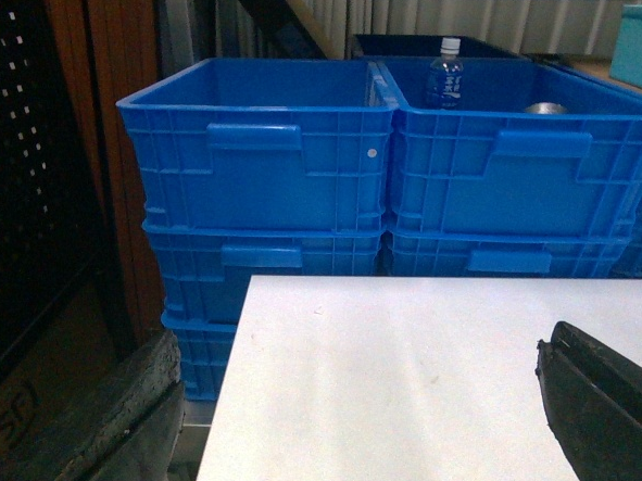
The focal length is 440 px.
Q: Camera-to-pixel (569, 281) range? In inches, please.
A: 22.1
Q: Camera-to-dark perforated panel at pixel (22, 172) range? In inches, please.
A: 31.2
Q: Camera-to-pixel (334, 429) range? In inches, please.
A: 14.5
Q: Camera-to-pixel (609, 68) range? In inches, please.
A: 27.3
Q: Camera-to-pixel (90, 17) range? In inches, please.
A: 31.8
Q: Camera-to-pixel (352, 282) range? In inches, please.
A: 21.9
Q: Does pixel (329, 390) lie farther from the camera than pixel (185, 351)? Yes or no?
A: no
